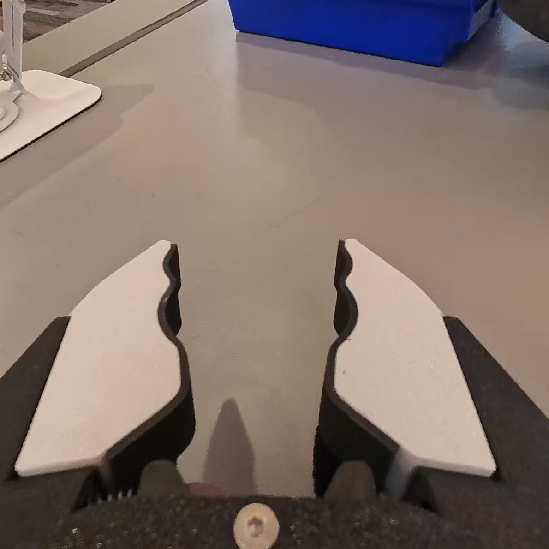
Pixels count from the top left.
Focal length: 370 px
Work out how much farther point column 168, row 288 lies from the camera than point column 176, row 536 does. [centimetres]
5.1 centimetres
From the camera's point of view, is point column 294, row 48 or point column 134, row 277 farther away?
Point column 294, row 48
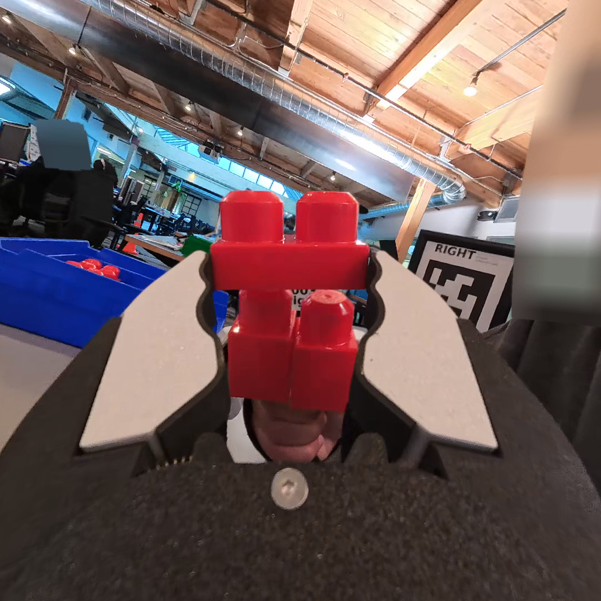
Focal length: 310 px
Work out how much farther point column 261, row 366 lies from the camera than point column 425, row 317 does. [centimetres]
6.3 centimetres
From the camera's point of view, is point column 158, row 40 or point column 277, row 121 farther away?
Point column 277, row 121
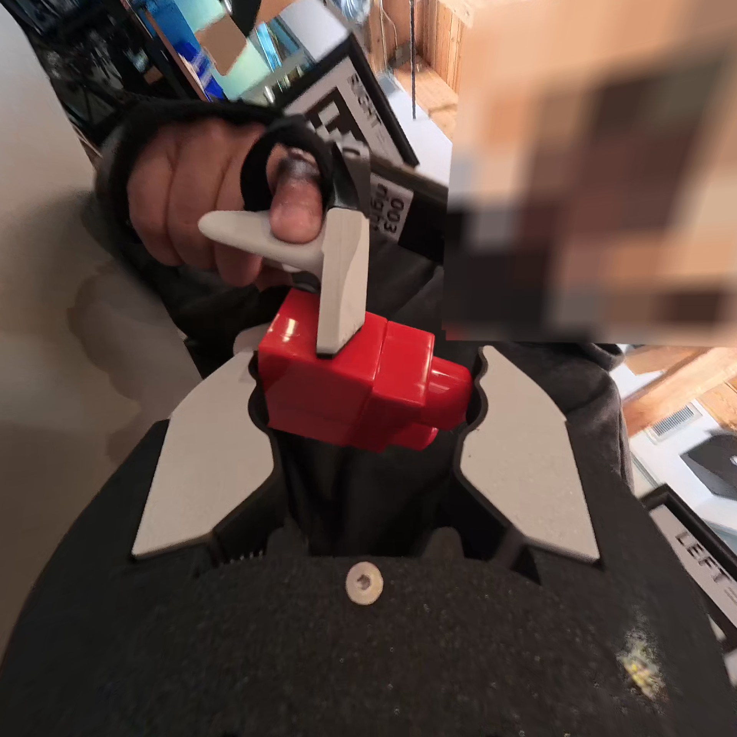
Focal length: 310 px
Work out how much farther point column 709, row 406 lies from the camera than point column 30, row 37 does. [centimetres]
79.8 centimetres
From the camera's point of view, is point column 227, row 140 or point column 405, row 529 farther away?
Point column 405, row 529
